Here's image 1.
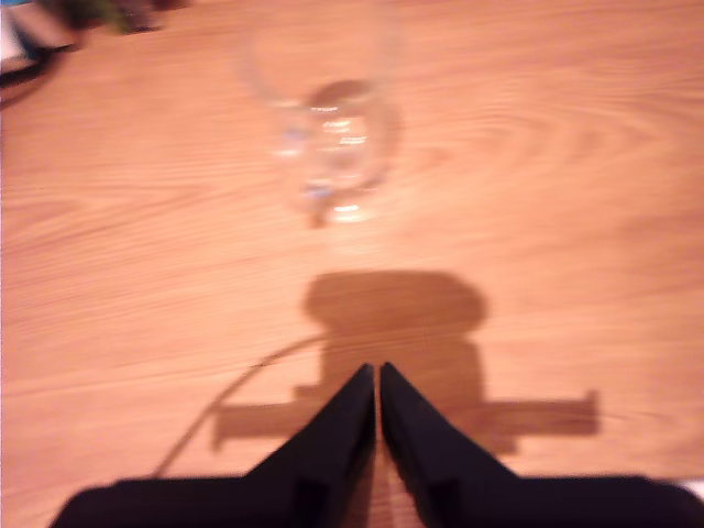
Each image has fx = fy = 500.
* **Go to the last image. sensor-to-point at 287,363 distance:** 27 centimetres
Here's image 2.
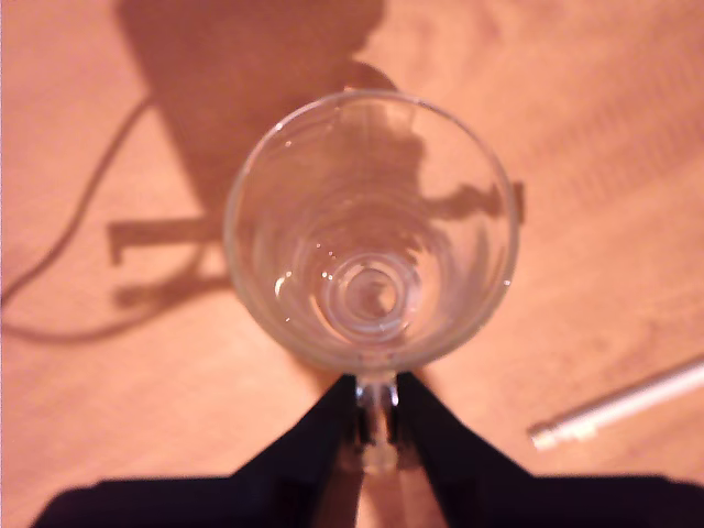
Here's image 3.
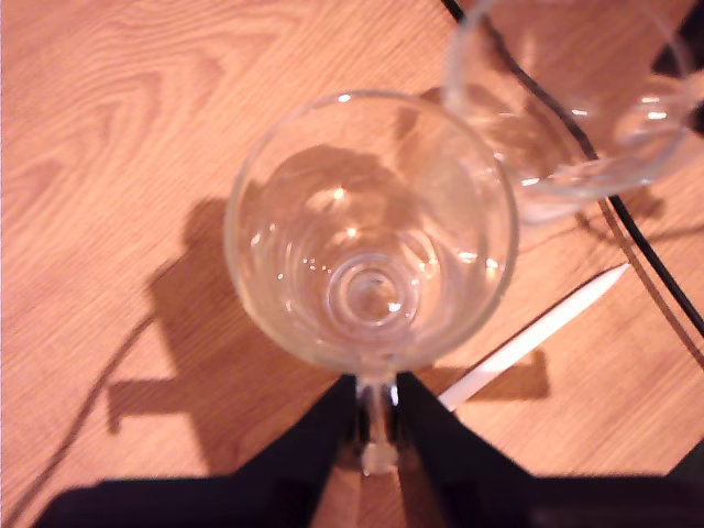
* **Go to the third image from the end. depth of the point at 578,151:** 30 centimetres
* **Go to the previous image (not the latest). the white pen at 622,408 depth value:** 25 centimetres
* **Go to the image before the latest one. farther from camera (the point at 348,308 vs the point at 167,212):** the point at 167,212
